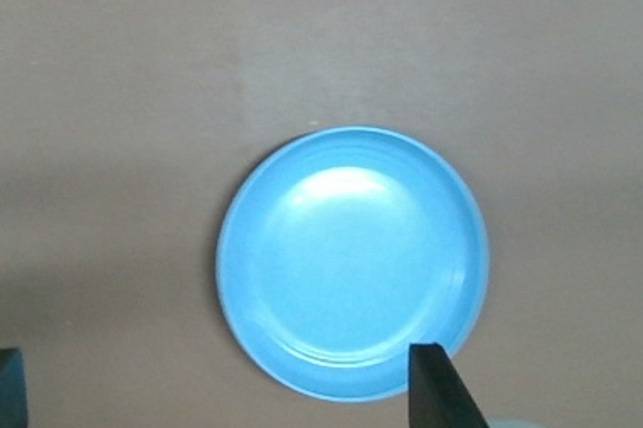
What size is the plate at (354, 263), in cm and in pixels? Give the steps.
Physical size ≈ 20.0 cm
Edges: (352, 127), (352, 401)
Size in pixels = 401 − 127 = 274 px
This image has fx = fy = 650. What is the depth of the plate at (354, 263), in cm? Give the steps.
Depth = focal length × physical size / size in pixels = 650 × 20.0 / 274 = 47.4 cm
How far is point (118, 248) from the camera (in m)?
0.473
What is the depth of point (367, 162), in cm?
48.7
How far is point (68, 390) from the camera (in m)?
0.468
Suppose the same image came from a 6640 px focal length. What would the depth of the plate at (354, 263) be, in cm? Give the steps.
Depth = focal length × physical size / size in pixels = 6640 × 20.0 / 274 = 484.7 cm
